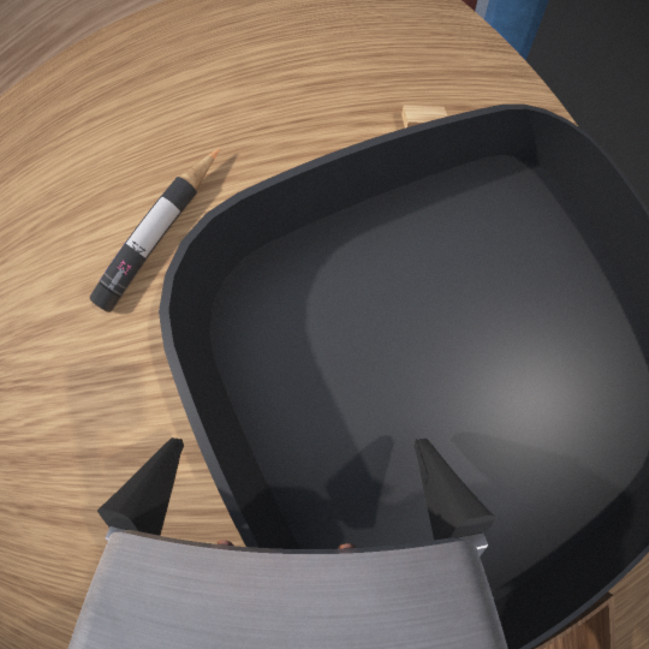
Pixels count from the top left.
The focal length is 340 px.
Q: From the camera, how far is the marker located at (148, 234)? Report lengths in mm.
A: 182
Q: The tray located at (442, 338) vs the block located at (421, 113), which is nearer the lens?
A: tray
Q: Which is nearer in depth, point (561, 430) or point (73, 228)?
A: point (561, 430)
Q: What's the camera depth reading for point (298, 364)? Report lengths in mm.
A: 168
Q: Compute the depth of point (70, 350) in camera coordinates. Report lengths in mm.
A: 184
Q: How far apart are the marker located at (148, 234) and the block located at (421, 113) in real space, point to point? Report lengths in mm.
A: 195
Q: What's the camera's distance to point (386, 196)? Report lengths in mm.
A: 189
